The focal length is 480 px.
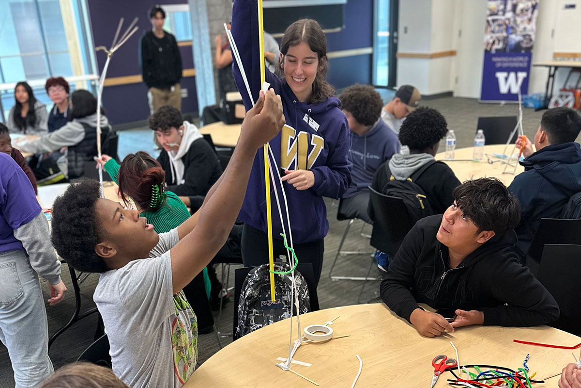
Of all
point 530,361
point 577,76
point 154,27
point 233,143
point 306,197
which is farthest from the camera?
point 577,76

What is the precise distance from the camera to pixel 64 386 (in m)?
0.79

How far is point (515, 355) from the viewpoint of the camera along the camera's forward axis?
1503 mm

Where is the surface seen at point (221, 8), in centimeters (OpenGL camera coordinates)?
(-102, 275, -711)

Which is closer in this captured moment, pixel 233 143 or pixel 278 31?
pixel 233 143

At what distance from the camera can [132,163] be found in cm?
222

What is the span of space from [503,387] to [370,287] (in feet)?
7.03

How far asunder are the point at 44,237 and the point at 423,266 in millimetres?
1529

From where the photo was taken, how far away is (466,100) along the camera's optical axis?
9852mm

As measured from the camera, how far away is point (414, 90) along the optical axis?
13.4 feet

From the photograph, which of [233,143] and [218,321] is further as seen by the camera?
[233,143]

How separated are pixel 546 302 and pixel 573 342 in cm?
14

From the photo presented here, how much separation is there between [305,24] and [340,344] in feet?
3.84

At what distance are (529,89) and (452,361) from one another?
9.13 meters

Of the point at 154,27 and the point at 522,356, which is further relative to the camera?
the point at 154,27

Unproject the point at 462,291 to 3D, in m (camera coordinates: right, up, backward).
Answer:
(0.62, -0.35, -1.74)

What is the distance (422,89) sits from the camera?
10031 millimetres

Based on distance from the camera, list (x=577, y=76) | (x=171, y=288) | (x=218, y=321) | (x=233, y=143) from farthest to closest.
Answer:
(x=577, y=76), (x=233, y=143), (x=218, y=321), (x=171, y=288)

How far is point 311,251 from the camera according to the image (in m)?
2.06

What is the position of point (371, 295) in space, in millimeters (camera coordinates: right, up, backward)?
(569, -712, -3373)

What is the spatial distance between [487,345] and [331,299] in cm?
180

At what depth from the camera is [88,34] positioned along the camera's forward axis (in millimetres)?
8117

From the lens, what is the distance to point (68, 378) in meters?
0.80
